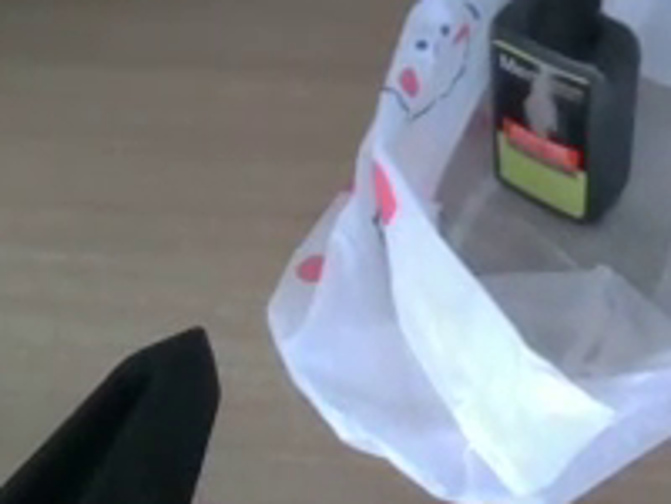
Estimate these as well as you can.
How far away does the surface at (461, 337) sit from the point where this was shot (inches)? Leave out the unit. 16.1
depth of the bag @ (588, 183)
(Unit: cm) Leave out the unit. 51.9
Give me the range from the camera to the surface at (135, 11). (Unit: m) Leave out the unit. 0.688
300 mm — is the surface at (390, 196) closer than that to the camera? nope
